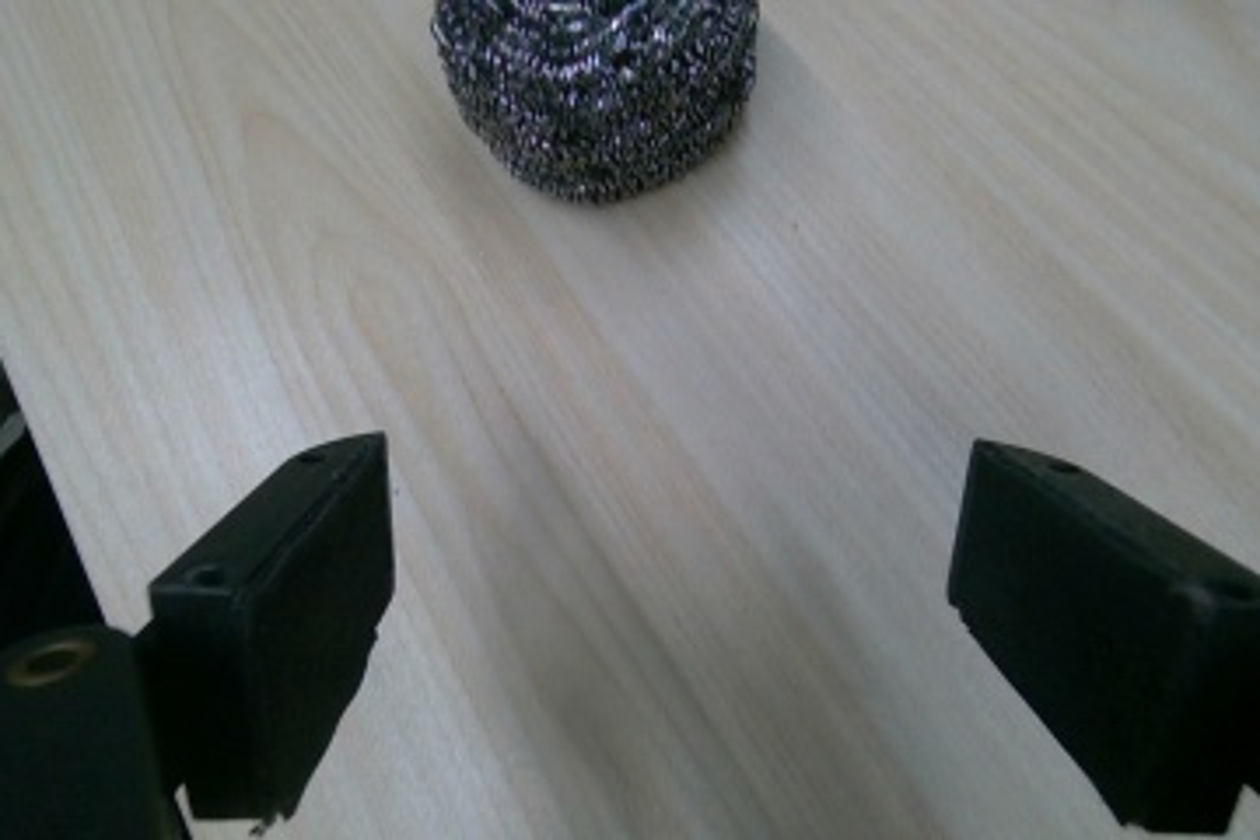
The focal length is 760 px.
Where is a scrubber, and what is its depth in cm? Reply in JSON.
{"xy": [596, 89], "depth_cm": 12.3}
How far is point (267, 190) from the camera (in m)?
0.16
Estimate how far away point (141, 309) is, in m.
0.16
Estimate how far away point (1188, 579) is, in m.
0.06
